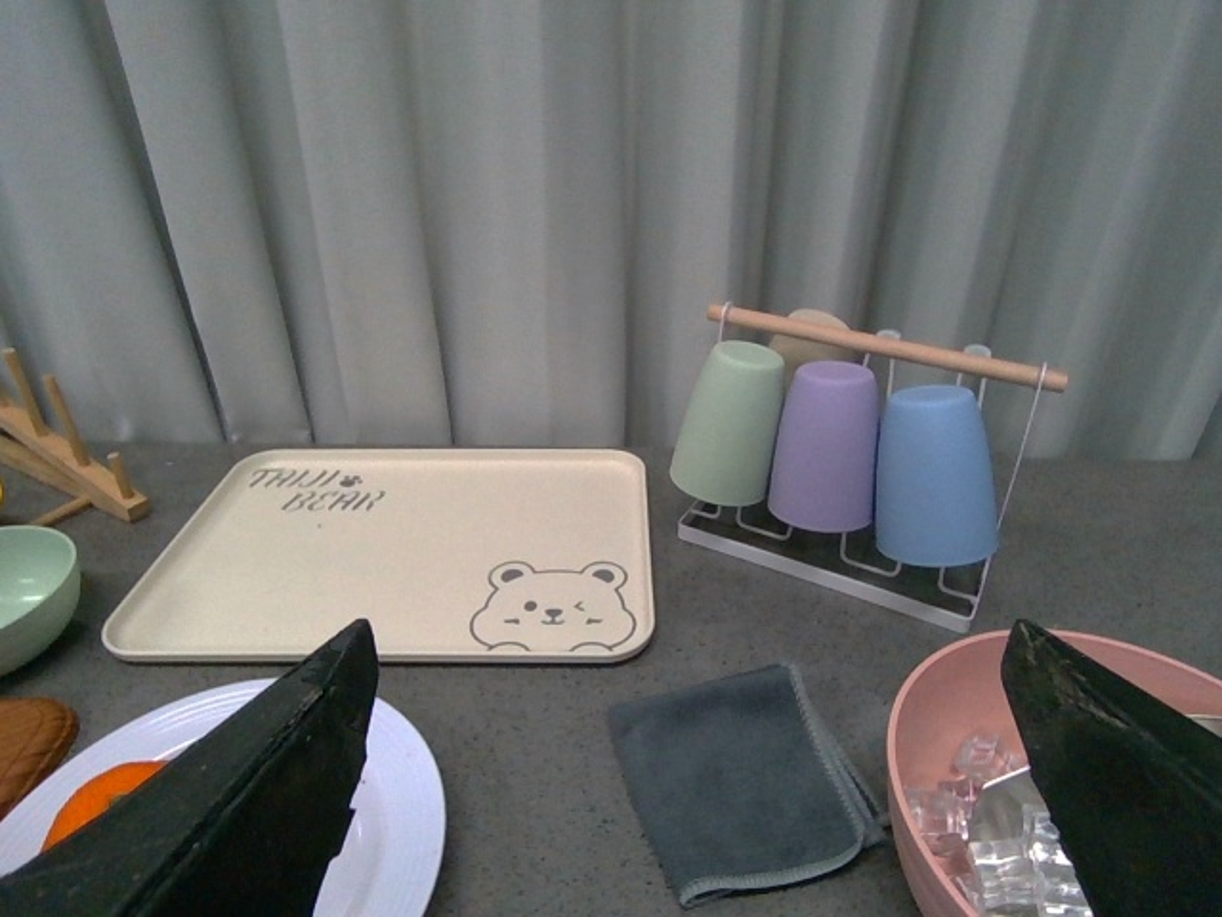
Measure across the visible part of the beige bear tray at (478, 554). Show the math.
Real size ≈ 38.8 cm
Edges: (163, 555), (648, 555)
Size in the image = 648 - 163 = 485 px
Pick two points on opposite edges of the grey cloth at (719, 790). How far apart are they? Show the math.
Real size ≈ 12.3 cm
Edges: (636, 811), (846, 758)
Size in the image = sqrt((846 - 636)^2 + (811 - 758)^2) = 217 px
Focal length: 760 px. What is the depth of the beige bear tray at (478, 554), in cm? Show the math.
Depth = focal length * real size / size in the image = 760 * 38.8 / 485 = 60.8 cm
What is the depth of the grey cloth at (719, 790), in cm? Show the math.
Depth = focal length * real size / size in the image = 760 * 12.3 / 217 = 43.1 cm
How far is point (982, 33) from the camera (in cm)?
60.1
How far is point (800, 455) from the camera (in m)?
0.535
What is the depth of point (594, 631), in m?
0.535
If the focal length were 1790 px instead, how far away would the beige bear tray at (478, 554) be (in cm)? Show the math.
Depth = focal length * real size / size in the image = 1790 * 38.8 / 485 = 143.2 cm
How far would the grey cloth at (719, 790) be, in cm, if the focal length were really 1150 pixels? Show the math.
Depth = focal length * real size / size in the image = 1150 * 12.3 / 217 = 65.2 cm
